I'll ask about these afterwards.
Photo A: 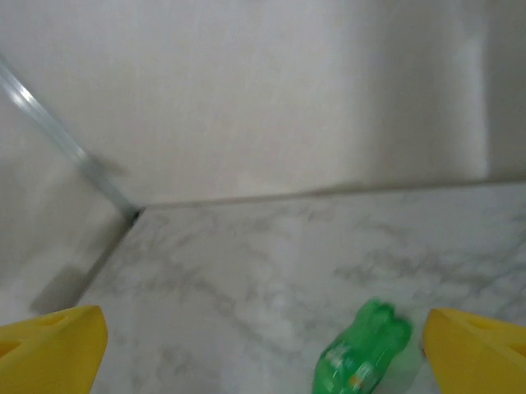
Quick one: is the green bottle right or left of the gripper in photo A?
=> Right
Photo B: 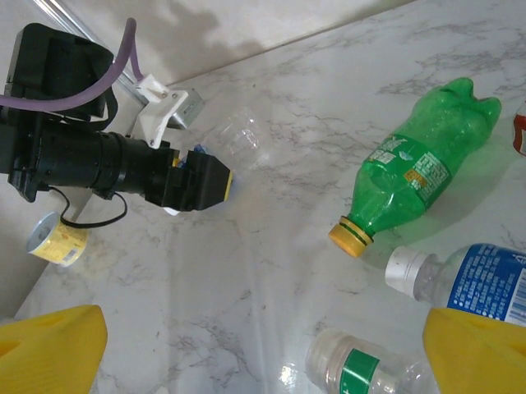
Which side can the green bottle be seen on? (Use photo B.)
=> Right
